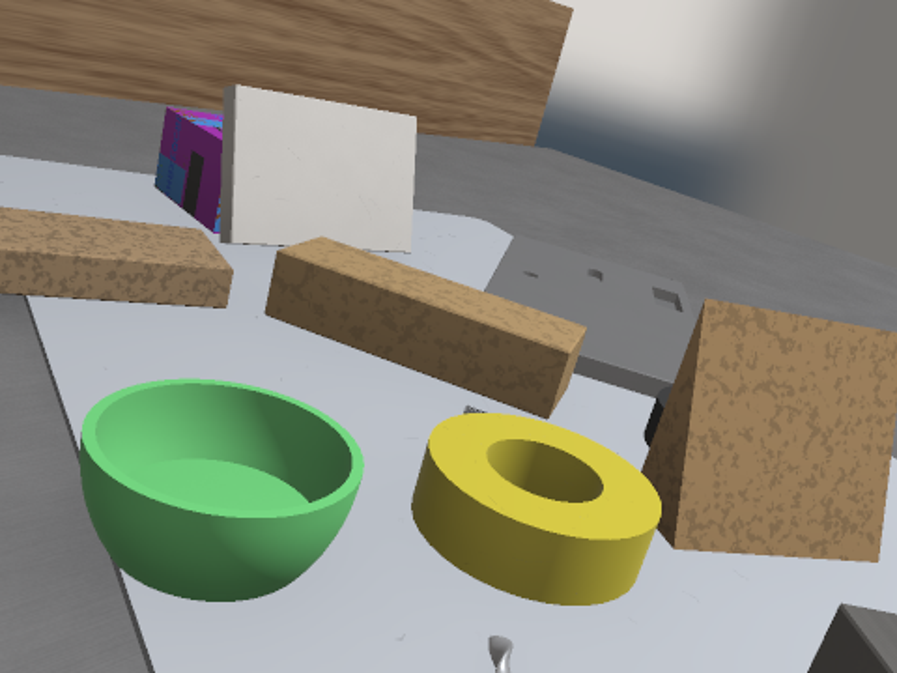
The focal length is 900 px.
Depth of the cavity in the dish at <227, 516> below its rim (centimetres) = 1.9
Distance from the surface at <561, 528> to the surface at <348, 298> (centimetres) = 14.8
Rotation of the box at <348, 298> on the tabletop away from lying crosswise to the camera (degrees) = 18
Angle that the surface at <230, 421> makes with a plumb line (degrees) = 10
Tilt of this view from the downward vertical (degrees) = 71
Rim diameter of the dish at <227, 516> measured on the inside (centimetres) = 5.5
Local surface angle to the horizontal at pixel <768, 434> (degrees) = 68
